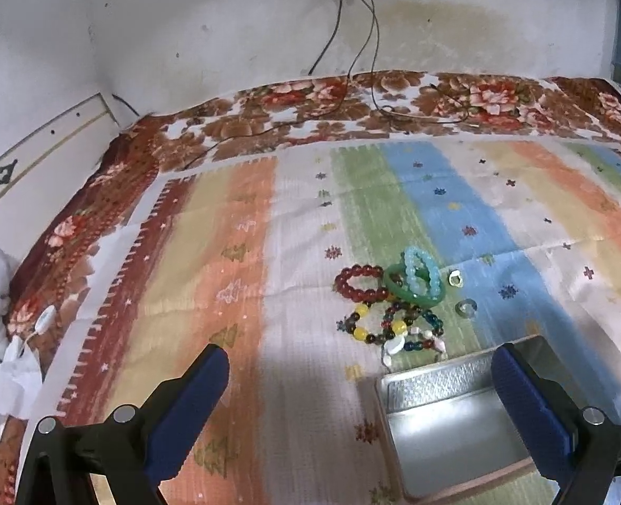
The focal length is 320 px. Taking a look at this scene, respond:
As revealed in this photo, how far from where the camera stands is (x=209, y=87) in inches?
40.44

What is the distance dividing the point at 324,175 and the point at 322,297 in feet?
1.007

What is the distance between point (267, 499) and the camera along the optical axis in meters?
0.195

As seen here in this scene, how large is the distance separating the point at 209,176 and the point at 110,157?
508 millimetres

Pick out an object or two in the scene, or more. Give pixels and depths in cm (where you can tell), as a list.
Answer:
- red bead bracelet [357, 283]
- open metal tin [454, 429]: 21.9 cm
- pale blue bead bracelet [420, 266]
- green bangle [410, 289]

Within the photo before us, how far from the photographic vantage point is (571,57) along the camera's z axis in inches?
32.28

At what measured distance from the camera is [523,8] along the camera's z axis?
74.7 centimetres

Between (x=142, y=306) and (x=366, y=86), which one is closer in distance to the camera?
(x=142, y=306)

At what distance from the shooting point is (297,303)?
36.4 cm

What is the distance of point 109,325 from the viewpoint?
0.377 meters

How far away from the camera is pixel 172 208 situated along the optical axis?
1.971ft

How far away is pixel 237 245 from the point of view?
1.522 feet

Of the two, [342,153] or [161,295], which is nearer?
[161,295]

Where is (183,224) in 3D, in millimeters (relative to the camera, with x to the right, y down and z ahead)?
(-225, -49, 541)

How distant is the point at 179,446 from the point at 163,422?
11 millimetres

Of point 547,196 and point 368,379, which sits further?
point 547,196

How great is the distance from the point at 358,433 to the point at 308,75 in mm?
1089

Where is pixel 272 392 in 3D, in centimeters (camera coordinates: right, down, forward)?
(-3.8, 12.7, 27.7)
